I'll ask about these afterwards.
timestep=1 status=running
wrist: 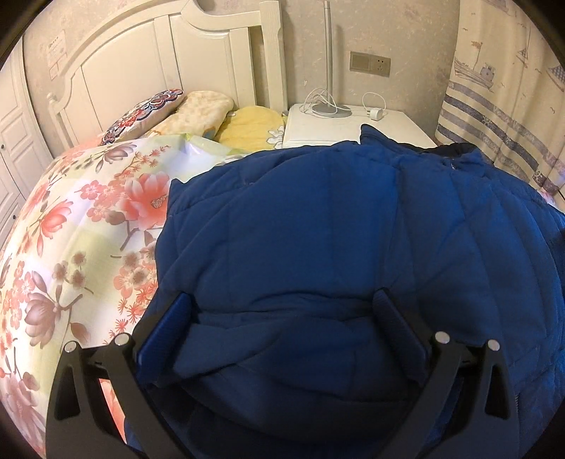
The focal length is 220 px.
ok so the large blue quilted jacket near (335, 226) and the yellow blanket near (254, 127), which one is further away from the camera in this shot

the yellow blanket

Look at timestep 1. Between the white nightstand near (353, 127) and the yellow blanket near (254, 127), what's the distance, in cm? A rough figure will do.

32 centimetres

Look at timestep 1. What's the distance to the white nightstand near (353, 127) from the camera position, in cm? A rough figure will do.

62 centimetres

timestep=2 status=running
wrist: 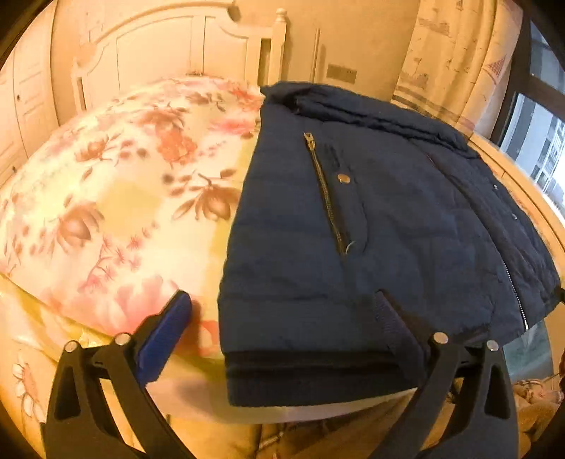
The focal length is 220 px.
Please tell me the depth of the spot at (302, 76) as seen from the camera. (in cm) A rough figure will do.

102 centimetres

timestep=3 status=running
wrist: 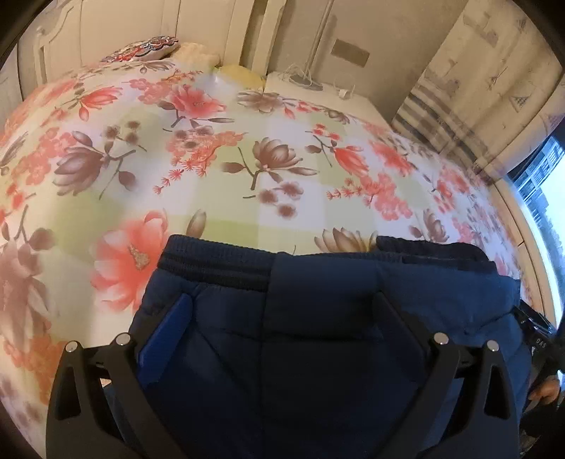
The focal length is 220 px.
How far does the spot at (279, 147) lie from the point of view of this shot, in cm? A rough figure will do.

22 centimetres

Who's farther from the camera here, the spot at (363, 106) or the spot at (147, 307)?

the spot at (363, 106)

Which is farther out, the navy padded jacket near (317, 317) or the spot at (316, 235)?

the spot at (316, 235)

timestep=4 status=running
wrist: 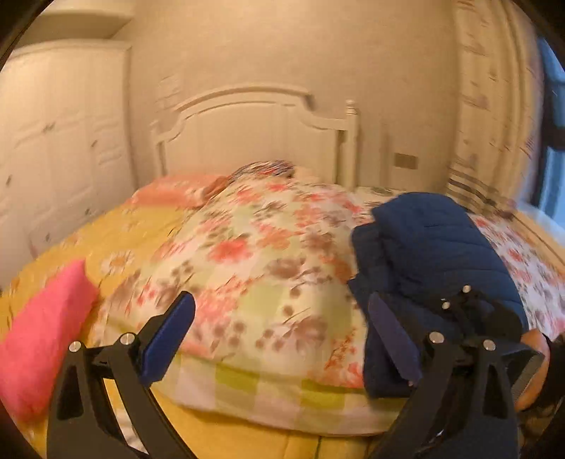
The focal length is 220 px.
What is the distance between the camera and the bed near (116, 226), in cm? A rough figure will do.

95 centimetres

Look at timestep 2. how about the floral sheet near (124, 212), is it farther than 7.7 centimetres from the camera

yes

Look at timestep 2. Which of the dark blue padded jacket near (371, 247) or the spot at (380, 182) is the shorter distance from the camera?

the dark blue padded jacket near (371, 247)

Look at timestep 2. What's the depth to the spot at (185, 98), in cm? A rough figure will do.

29 centimetres

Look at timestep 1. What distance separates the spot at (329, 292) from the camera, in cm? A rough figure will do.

10 centimetres

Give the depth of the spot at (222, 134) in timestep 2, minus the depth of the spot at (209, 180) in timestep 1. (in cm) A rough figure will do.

14 centimetres

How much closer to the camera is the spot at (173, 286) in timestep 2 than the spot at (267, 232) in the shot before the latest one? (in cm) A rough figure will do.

4 centimetres

